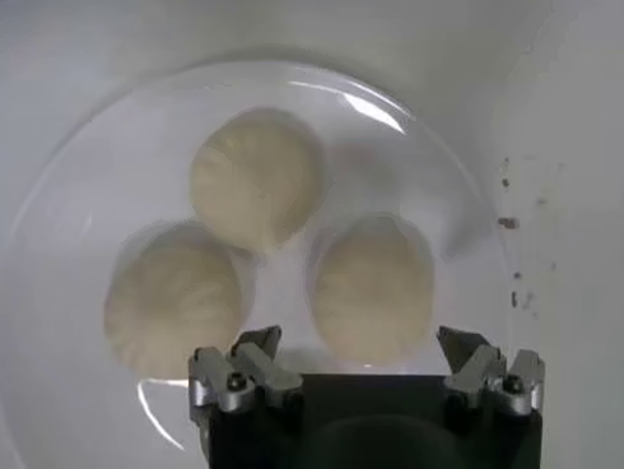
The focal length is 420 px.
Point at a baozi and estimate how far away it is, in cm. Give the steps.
Position in the image: (372, 287)
Edge pixels: (372, 228), (372, 363)
Apparent size = 363 − 228 = 135 px
Real size ≈ 8.7 cm
Depth = focal length × real size ÷ apparent size = 420 × 8.7 ÷ 135 = 27.1 cm
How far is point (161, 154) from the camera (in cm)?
26.1
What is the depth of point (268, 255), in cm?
27.3
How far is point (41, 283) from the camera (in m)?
0.246
